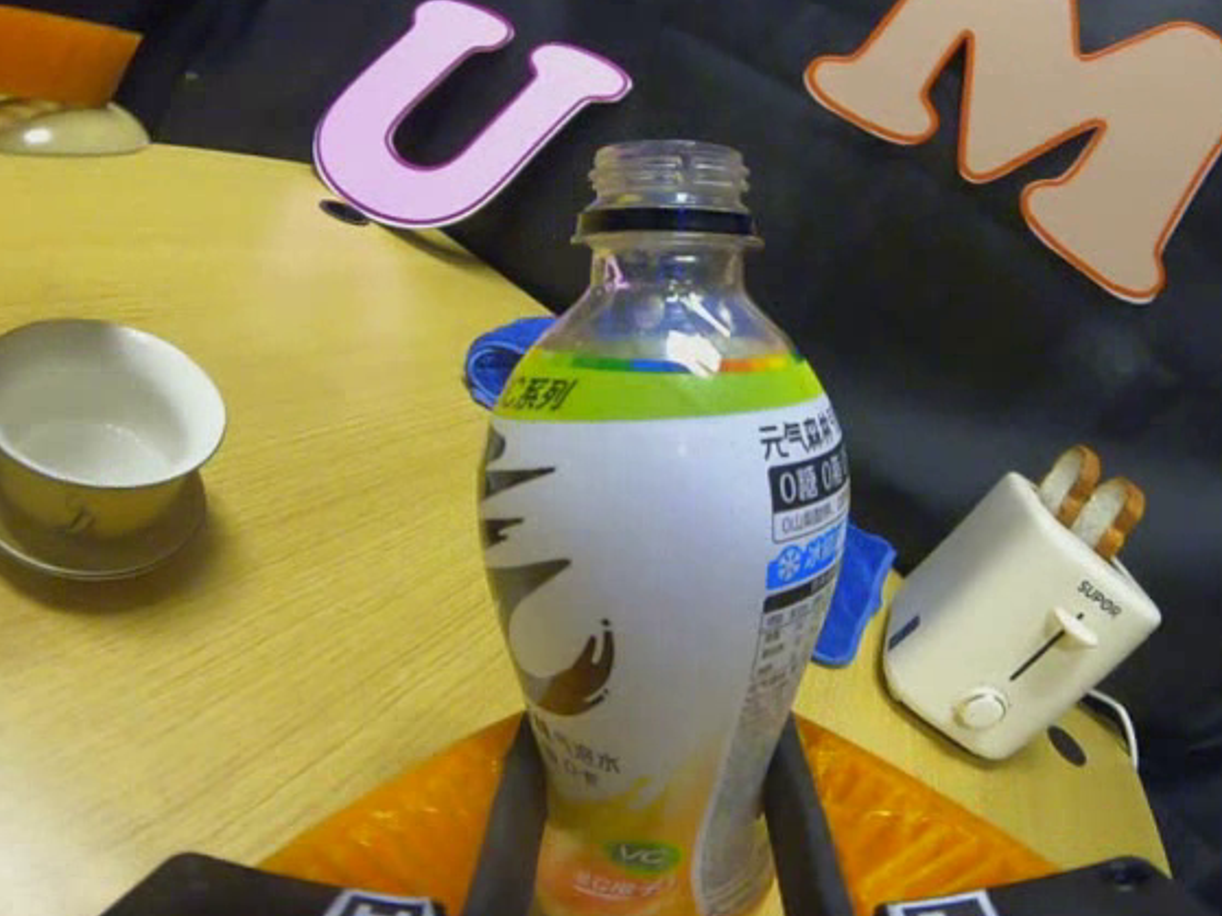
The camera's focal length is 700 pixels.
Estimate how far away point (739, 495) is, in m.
0.093
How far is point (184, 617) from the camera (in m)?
0.195
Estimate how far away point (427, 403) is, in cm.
43.6
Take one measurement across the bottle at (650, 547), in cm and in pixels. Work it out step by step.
Actual span ≈ 5.4 cm
Edge pixels: (488, 568), (843, 523)
Span in the image = √((843 - 488)² + (568 - 523)²) = 358 px
